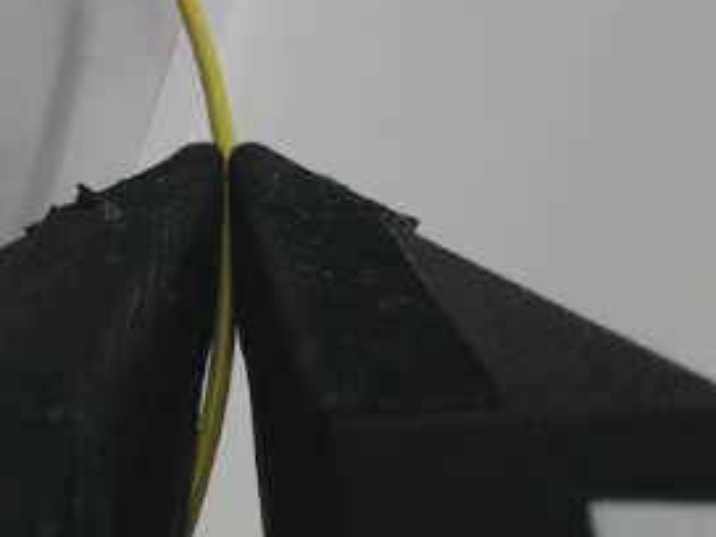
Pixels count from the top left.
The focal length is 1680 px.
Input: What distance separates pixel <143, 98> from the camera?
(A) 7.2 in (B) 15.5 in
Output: A
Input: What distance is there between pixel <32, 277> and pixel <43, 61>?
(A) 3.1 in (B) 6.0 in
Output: A
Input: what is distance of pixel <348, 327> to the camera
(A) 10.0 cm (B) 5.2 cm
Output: A
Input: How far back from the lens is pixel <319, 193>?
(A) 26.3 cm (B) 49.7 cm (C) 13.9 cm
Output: C
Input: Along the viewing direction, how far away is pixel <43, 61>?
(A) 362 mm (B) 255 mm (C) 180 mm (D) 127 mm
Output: C
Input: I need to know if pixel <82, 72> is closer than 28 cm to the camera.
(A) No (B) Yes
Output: B
